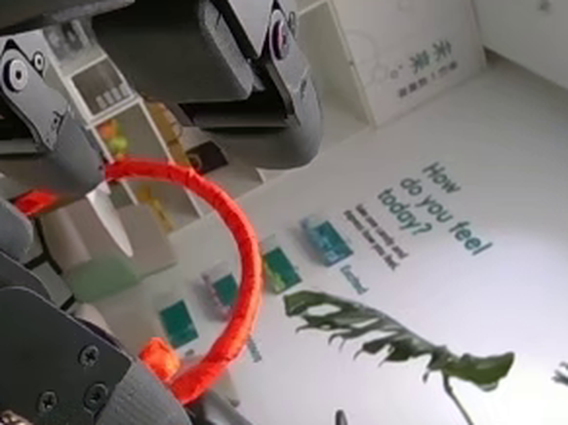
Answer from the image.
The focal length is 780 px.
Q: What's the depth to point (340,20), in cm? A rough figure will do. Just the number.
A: 396
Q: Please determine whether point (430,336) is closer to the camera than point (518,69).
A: Yes
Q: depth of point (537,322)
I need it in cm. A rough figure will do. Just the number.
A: 309
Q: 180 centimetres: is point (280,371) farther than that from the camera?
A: Yes
